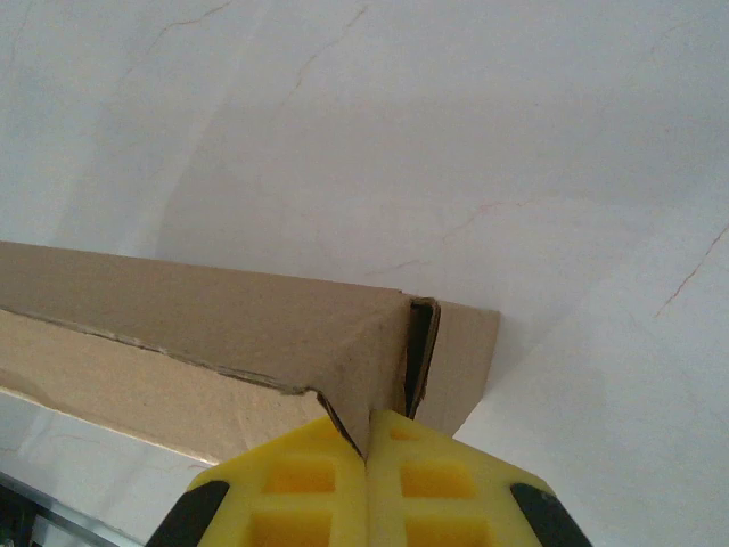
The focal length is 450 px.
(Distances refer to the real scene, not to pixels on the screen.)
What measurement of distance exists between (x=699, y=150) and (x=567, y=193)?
62 millimetres

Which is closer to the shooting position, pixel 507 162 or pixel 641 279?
pixel 641 279

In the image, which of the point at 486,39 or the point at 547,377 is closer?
the point at 547,377

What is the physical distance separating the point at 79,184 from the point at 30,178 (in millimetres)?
76

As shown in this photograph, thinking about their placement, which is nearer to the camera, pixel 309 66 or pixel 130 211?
pixel 309 66

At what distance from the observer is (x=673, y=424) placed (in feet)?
0.69

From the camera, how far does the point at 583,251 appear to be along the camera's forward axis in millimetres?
235

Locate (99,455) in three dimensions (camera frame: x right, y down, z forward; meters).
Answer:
(-0.212, 0.146, 0.357)

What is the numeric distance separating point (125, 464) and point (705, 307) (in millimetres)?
396

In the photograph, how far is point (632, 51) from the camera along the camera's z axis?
23.6cm

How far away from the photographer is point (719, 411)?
205 mm

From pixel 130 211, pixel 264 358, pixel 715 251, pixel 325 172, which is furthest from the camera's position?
pixel 130 211

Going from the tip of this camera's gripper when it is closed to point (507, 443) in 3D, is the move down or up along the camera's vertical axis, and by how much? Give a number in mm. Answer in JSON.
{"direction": "down", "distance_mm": 58}

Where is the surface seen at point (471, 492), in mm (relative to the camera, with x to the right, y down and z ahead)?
(16, 32, 65)

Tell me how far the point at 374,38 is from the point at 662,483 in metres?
0.30

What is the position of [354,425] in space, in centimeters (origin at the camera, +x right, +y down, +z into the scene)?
(-0.1, 2.8, 8.1)

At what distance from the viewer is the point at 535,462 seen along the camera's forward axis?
233 millimetres

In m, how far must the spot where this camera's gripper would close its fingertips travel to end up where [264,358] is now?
0.03

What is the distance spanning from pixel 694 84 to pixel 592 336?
13.7 cm

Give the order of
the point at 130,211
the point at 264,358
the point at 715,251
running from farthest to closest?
the point at 130,211 > the point at 715,251 > the point at 264,358

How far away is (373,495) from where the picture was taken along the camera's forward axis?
0.06 m

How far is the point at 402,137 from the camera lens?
0.28m

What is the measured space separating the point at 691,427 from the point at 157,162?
396mm

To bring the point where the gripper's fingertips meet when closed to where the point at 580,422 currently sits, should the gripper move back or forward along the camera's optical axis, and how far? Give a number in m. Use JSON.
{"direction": "forward", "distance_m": 0.133}

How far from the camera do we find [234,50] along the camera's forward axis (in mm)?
348

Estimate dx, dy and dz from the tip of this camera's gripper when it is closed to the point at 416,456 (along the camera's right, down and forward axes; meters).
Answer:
(0.007, -0.004, -0.023)

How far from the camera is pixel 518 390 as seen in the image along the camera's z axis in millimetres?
240
